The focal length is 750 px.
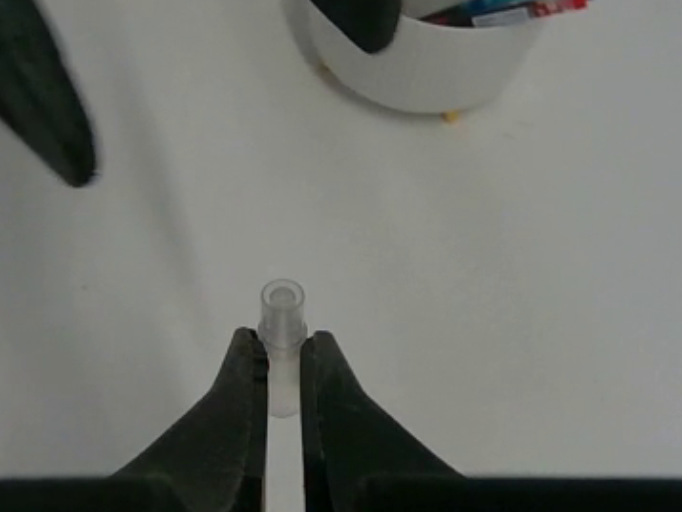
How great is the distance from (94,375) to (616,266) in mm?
303

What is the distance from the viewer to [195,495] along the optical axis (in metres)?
0.073

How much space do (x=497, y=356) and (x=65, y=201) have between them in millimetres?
258

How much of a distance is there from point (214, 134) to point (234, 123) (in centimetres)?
1.5

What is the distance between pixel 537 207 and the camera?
0.465 metres

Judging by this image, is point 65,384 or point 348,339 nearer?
point 65,384

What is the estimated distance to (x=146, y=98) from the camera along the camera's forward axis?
46.2cm

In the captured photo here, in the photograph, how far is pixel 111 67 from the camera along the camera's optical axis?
47.0 cm

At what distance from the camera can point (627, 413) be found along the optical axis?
1.353ft

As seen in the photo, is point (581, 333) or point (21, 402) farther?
point (581, 333)

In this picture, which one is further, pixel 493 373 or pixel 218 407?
pixel 493 373

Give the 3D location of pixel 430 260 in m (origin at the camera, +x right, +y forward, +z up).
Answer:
(0.051, 0.438, -0.002)

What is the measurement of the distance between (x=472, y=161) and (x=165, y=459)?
41.1cm

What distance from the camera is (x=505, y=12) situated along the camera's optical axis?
0.397 meters

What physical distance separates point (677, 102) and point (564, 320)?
7.70 inches

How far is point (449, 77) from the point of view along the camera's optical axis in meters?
0.437

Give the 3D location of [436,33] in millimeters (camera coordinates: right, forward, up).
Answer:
(51, 401, 119)

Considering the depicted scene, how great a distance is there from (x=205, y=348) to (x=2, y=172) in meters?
0.161

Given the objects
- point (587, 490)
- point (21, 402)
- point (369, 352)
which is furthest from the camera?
point (369, 352)

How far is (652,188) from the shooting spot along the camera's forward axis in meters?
0.484

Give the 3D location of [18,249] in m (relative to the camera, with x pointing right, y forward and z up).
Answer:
(-0.178, 0.404, 0.004)

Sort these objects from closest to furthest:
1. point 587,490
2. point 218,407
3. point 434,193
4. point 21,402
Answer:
point 587,490 → point 218,407 → point 21,402 → point 434,193

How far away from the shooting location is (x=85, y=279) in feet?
1.318
